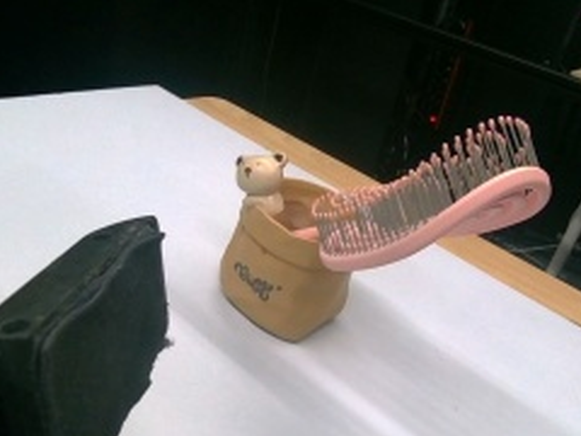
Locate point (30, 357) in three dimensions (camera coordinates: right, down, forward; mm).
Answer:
(-28, 15, 61)

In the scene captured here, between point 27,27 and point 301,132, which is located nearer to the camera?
point 27,27

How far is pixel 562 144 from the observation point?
154.9 cm

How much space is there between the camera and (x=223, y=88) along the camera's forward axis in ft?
5.158

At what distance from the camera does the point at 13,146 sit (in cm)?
47.7

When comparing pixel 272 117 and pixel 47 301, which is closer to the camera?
pixel 47 301

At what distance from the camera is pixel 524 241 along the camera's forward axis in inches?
77.33

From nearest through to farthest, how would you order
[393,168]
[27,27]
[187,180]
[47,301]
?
[47,301], [187,180], [27,27], [393,168]

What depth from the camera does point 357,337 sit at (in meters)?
0.347

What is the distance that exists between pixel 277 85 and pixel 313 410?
1443 mm

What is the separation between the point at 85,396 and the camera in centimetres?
7.0

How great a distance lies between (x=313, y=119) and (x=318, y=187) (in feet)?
4.913

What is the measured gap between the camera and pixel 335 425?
0.283 meters

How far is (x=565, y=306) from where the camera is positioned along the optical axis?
0.460m

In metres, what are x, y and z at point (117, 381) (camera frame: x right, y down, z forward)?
(-0.024, 0.023, 0.078)

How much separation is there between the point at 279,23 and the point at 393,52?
357 millimetres

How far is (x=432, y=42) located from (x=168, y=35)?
70.8cm

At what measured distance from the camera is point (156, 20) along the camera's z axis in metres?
1.382

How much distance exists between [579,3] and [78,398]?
1656 millimetres

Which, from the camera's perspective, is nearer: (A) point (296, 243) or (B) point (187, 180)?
(A) point (296, 243)

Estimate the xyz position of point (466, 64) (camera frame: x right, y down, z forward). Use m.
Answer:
(0.625, -0.546, 1.802)

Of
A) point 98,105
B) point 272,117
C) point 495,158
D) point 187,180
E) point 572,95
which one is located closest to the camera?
point 495,158
